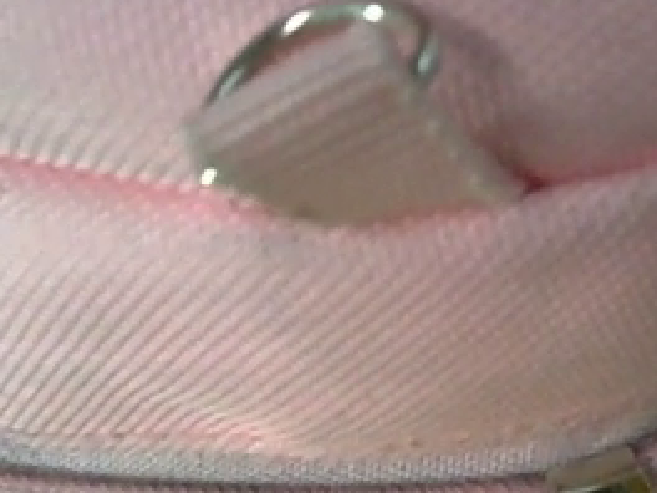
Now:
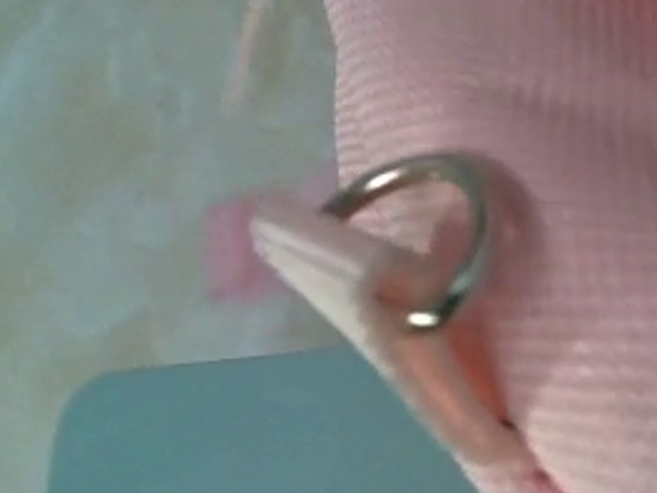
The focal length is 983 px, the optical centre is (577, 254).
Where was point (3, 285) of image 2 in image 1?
out of view
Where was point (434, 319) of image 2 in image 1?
moved
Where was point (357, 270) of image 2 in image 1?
moved
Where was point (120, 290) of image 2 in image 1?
out of view
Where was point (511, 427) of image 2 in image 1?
moved
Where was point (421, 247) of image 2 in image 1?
moved
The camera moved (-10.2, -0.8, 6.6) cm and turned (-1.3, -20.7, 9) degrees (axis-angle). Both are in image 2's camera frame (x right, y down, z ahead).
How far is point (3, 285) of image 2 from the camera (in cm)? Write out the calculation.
Match in image 1: out of view, so can't triangulate
Depth ≈ 24.4 cm
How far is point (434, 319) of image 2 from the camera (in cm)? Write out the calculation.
Match in image 1: it moved, so can't triangulate
Depth ≈ 8.0 cm
